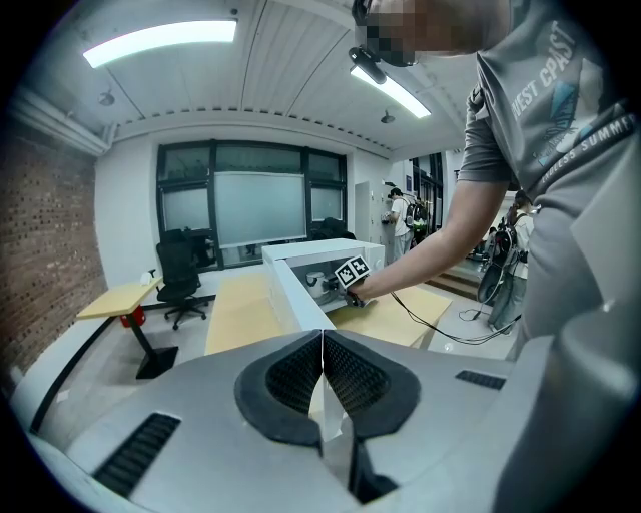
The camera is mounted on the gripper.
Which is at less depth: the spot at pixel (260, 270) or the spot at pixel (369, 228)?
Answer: the spot at pixel (260, 270)
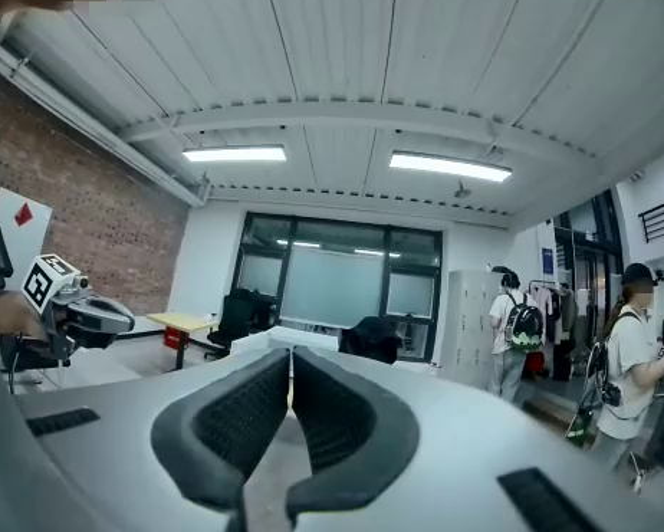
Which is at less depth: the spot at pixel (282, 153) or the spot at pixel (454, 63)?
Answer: the spot at pixel (454, 63)
